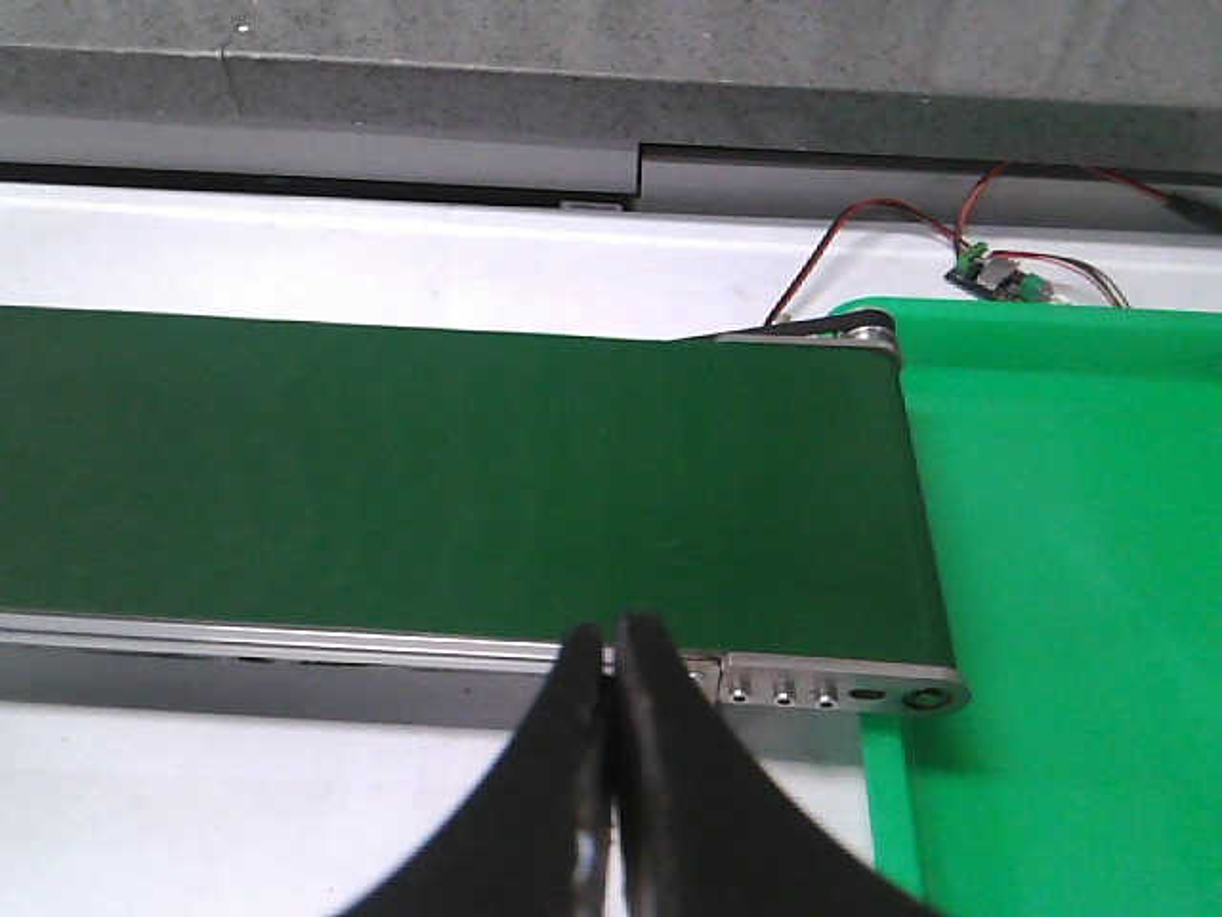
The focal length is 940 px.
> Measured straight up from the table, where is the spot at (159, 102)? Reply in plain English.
Its height is 65 mm.
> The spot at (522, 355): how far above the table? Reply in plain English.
Its height is 67 mm.
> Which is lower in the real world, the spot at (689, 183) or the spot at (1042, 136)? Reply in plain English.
It's the spot at (689, 183).
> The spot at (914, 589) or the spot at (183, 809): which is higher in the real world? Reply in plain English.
The spot at (914, 589) is higher.
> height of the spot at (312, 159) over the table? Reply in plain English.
It's 23 mm up.
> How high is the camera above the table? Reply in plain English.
The camera is at 348 mm.
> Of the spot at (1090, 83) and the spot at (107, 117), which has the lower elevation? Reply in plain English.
The spot at (107, 117) is lower.
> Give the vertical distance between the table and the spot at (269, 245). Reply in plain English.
It's 0 mm up.
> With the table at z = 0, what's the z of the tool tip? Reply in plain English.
The tips are 239 mm up.
